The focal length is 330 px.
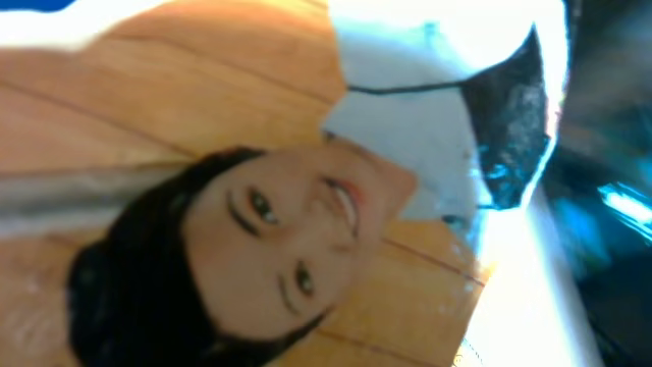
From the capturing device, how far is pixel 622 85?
42.5 centimetres
